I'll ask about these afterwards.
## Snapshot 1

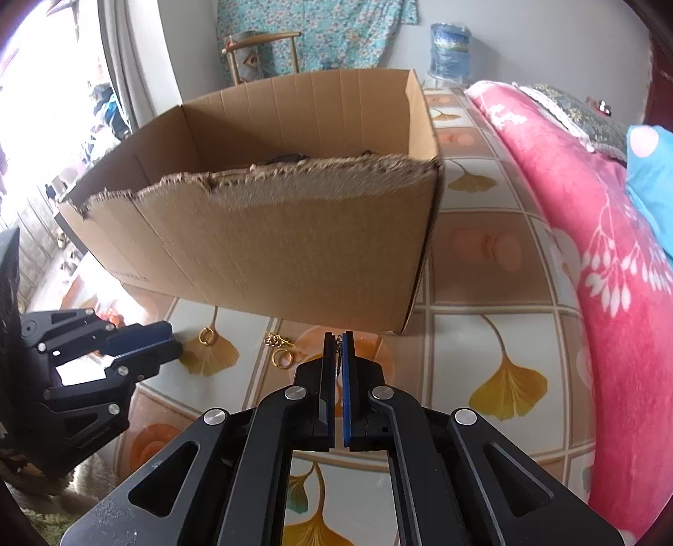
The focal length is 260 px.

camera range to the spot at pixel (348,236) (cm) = 9.3
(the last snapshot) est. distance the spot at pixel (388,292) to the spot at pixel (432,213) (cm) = 4.8
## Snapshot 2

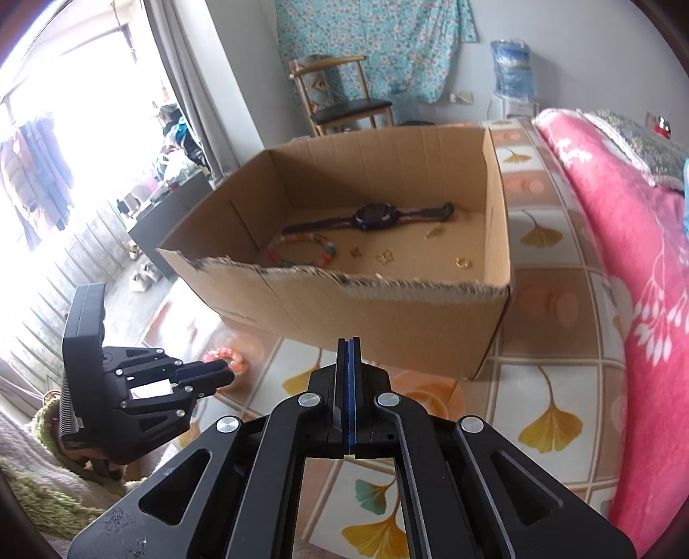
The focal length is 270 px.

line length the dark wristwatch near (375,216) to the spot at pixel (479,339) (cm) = 21.5
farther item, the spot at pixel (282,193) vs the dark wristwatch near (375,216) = spot at pixel (282,193)
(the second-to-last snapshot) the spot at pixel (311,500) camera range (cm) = 9.6
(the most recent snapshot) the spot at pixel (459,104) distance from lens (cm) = 136.6
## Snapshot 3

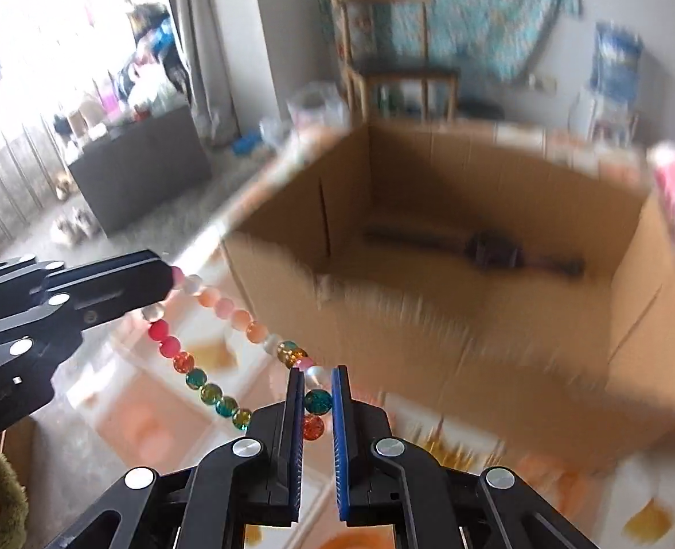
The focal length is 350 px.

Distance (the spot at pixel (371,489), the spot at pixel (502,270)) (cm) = 28.8
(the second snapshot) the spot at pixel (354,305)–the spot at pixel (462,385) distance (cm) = 10.8
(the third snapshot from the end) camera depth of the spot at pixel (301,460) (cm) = 11.1
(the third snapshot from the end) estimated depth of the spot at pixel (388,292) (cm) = 11.6
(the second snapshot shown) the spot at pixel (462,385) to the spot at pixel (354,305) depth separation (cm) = 3.2
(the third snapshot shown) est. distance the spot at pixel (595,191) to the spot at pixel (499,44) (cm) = 161.4
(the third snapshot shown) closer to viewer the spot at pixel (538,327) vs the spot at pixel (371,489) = spot at pixel (371,489)
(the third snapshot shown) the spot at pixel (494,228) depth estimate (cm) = 29.4
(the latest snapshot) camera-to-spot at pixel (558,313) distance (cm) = 26.9
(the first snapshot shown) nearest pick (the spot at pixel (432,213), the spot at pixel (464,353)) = spot at pixel (432,213)
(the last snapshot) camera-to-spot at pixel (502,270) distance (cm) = 30.6
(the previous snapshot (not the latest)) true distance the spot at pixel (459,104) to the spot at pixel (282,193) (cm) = 165.8
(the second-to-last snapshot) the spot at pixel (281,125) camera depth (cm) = 152.6
